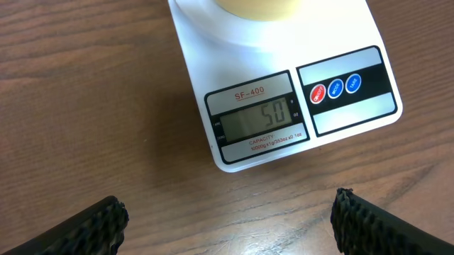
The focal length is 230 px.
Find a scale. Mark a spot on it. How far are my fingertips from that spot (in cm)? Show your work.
Where the fingertips would meet: pixel (226, 209), depth ~ 9.5 cm
Scale: pixel (292, 76), depth ~ 17.5 cm
Ahead = object depth - fingertip depth = 17.5 - 9.5 = 8.0 cm
Right of the fingertips ~ 4.9 cm
Down from the fingertips ~ -7.3 cm
Straight-line distance = sqrt(ahead**2 + right**2 + down**2) = sqrt(8.0**2 + 4.9**2 + (-7.3)**2) = 11.9 cm
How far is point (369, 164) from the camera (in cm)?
18.6
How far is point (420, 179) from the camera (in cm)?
18.4
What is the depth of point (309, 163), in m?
0.186
